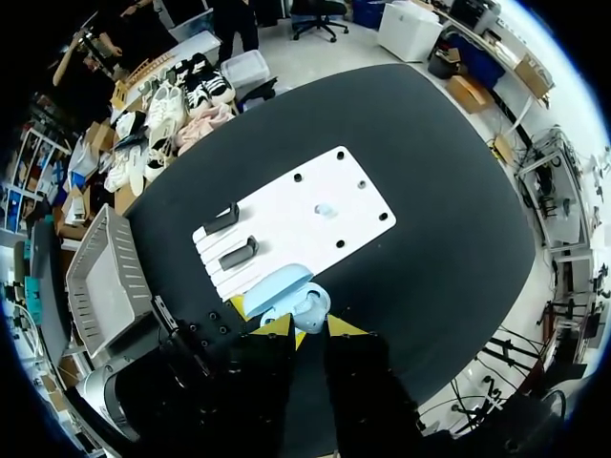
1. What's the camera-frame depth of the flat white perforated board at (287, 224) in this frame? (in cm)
30
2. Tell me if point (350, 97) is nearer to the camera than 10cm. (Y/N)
N
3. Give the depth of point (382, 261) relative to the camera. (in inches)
12
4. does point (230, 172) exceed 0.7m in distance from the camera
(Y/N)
N
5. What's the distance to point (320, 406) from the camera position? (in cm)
27
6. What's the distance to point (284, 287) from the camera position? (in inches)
4
